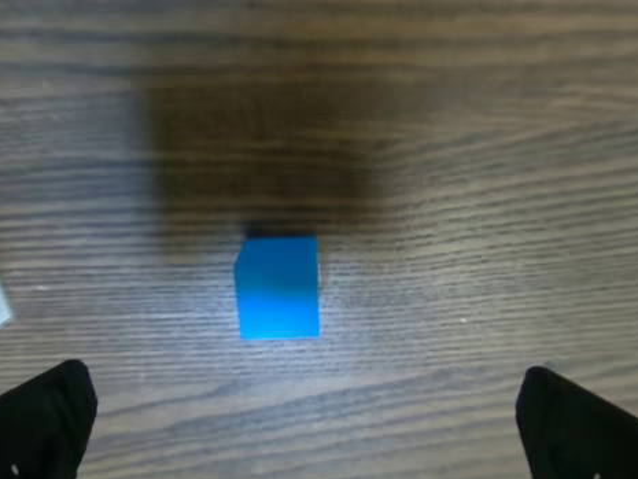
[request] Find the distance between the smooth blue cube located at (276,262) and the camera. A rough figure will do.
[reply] 14cm
